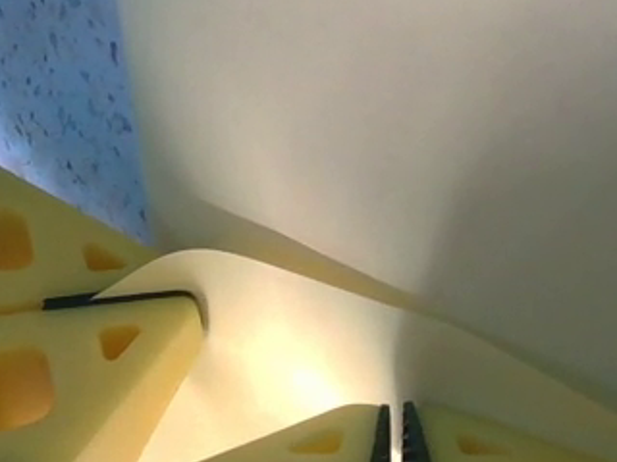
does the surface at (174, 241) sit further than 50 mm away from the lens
yes
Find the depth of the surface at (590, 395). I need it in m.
Relative to the camera, the surface at (590, 395) sits at a depth of 0.074 m.
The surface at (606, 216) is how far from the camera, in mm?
The surface at (606, 216) sits 66 mm from the camera.
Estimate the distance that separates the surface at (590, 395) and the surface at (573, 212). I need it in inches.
The distance from the surface at (590, 395) to the surface at (573, 212) is 0.8 in.
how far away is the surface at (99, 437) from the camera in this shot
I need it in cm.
From the viewpoint of this photo, the surface at (99, 437) is 9.9 cm away.
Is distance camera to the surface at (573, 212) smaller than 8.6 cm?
yes
